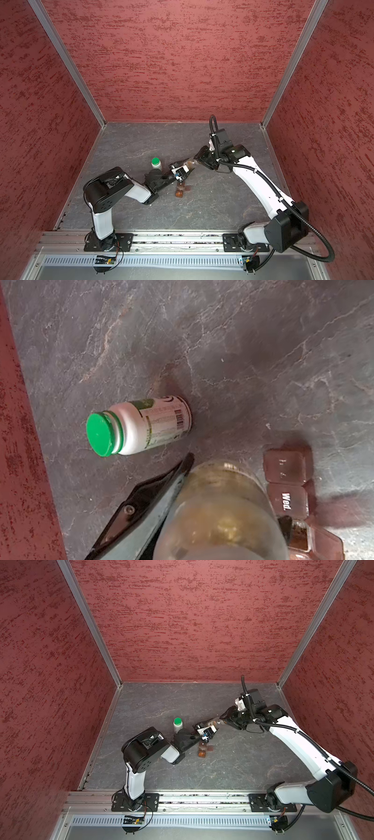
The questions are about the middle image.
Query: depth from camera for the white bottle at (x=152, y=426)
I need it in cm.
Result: 33.3 cm
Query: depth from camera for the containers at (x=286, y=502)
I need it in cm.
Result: 29.4 cm
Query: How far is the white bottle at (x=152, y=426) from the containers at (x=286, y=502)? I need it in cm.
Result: 14.8 cm
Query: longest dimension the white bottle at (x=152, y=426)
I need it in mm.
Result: 111 mm
